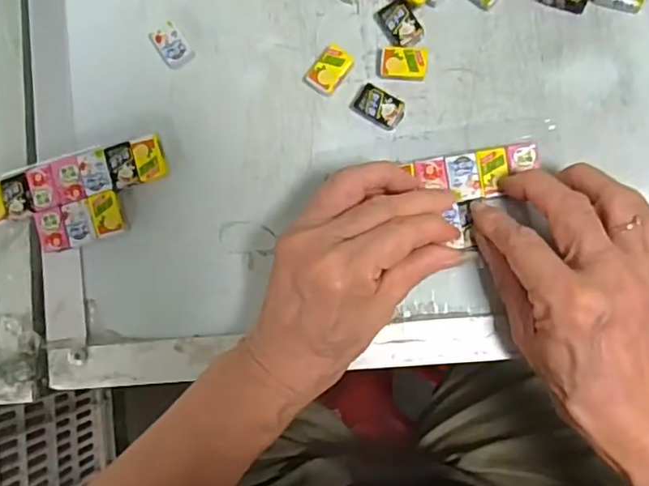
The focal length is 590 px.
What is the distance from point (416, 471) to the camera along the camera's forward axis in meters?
0.402

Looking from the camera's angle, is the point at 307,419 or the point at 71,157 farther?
the point at 307,419

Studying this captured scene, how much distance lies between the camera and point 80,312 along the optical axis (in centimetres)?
35.3

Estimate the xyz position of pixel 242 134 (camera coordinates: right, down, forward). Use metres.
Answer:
(-0.048, -0.064, 0.344)

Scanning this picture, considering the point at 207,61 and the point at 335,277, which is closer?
the point at 335,277

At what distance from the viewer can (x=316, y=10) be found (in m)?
0.344

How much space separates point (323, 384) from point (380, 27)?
0.664 ft

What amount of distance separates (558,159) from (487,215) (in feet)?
0.188

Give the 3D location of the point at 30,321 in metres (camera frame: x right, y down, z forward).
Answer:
(-0.176, 0.047, 0.356)

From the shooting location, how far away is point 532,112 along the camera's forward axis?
32.0 centimetres

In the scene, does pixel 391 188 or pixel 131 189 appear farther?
pixel 131 189

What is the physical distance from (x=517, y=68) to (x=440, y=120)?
0.051 metres

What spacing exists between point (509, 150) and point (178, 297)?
0.671 ft

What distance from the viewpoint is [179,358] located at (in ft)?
1.114

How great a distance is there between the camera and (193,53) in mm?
353

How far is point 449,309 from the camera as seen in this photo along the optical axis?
322 mm

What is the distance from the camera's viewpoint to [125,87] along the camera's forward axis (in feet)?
1.175

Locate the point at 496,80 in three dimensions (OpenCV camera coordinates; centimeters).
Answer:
(9.6, -9.1, 32.5)

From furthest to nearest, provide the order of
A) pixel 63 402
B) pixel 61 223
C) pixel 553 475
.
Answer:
1. pixel 63 402
2. pixel 553 475
3. pixel 61 223

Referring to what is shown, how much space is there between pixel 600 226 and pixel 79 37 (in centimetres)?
31.9

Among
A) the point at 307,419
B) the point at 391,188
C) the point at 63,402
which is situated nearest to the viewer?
the point at 391,188

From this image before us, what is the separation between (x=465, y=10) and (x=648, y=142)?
0.124 m

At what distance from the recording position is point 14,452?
0.802 metres
